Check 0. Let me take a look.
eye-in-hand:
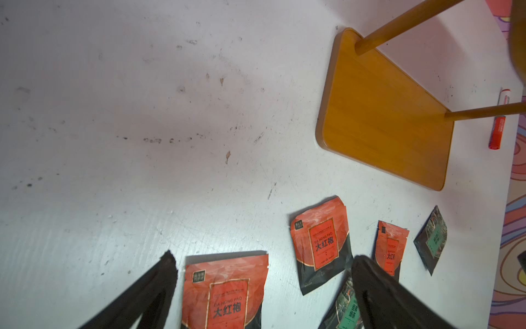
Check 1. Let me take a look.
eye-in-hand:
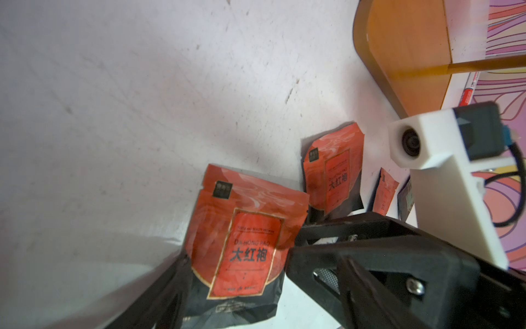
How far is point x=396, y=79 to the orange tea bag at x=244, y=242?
Around 201 millimeters.
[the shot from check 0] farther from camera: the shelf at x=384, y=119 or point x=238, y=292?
The shelf at x=384, y=119.
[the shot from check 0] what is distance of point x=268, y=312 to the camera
Around 194 millimeters.
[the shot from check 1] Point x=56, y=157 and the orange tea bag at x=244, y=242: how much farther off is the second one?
Around 49 millimeters.
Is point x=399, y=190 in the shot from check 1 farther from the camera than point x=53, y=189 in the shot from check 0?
Yep.
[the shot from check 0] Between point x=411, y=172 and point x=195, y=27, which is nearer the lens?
Point x=195, y=27.
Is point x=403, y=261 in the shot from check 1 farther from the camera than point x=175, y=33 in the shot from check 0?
Nope.
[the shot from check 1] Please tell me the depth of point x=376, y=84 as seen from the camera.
Around 179 millimeters.
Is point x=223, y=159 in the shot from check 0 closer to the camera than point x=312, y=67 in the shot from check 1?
Nope.
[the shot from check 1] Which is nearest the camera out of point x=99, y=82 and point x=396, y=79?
Point x=99, y=82.
